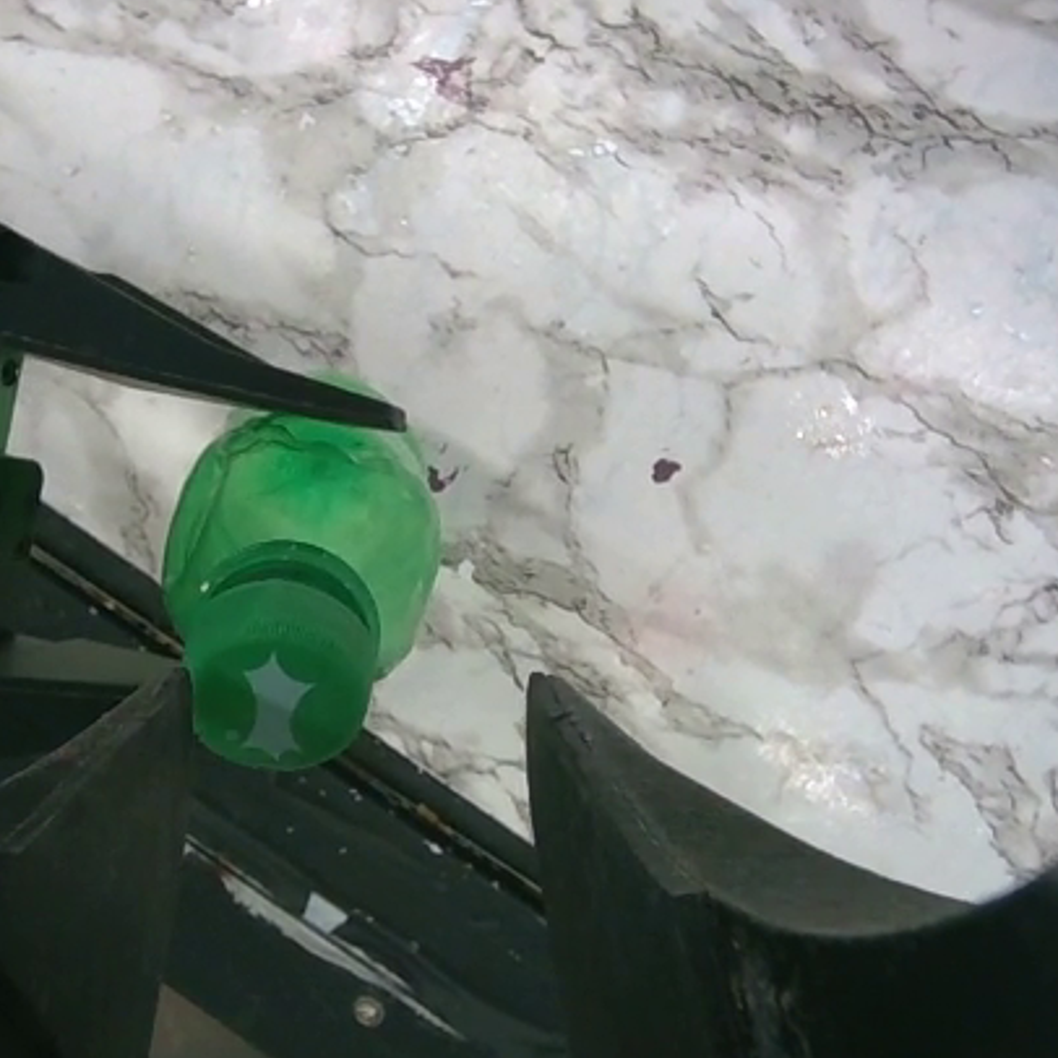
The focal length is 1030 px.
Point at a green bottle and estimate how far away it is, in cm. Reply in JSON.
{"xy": [303, 538], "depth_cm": 18.6}
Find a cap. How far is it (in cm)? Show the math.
Position in the image: (280, 660)
Edges: (281, 579), (281, 767)
Size in the image = 767 - 579 = 188 px
Real size ≈ 2.9 cm
Distance from the camera = focal length · real size / size in the image = 1030 · 2.9 / 188 = 15.9 cm
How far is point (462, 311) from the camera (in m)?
0.351
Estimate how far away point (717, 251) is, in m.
0.327
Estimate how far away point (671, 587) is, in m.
0.350
